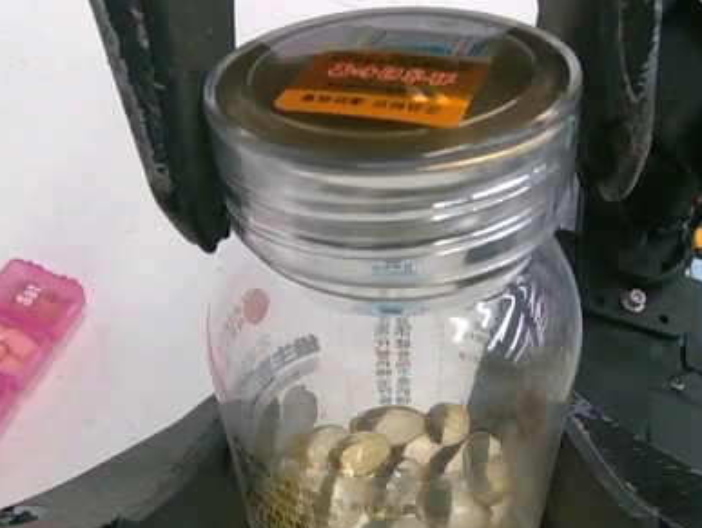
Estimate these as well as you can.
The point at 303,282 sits 3.0 inches from the camera.
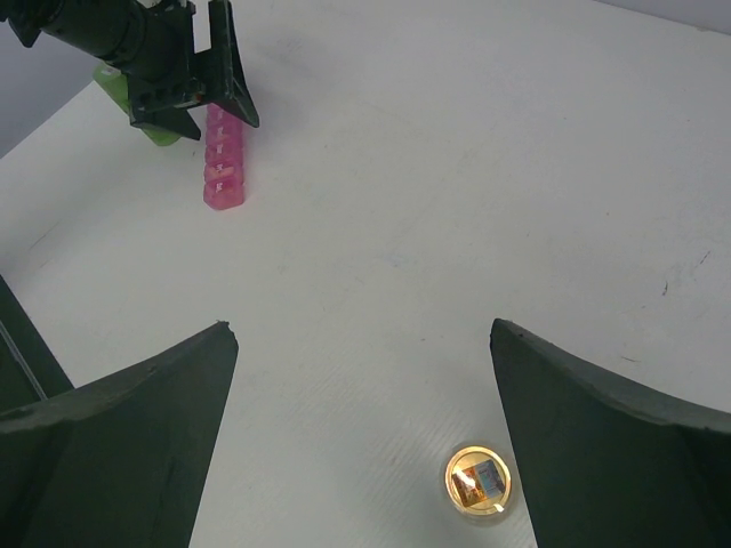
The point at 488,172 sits 17.5 inches from the camera.
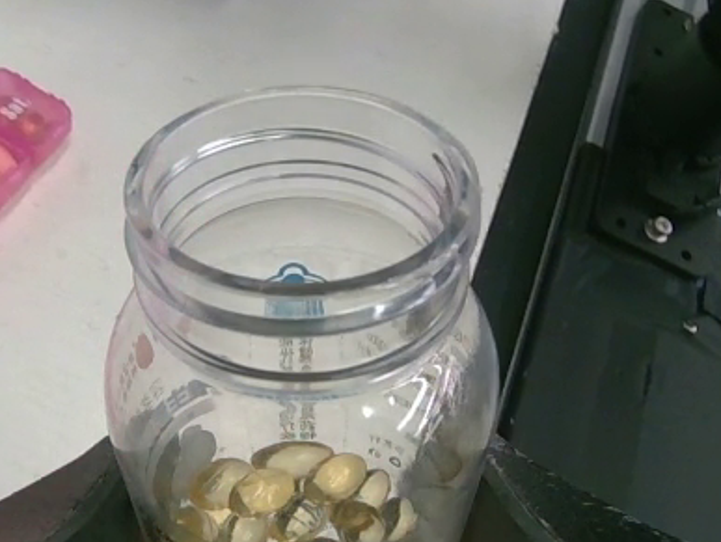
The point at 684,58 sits 16.0 inches from the camera.
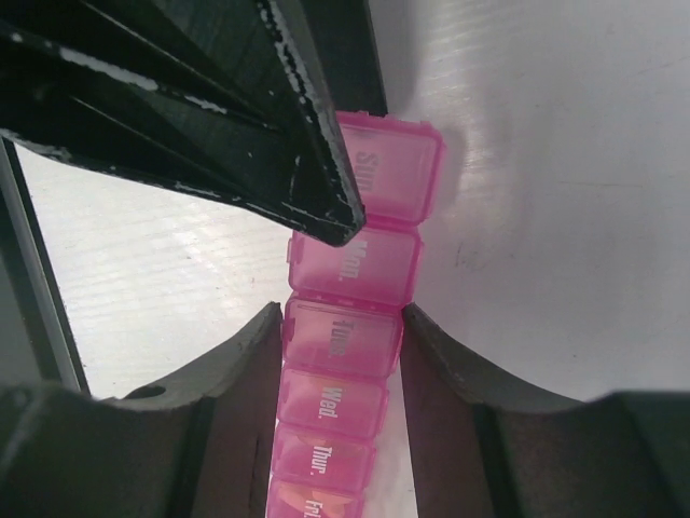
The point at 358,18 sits 4.9 inches from the camera.
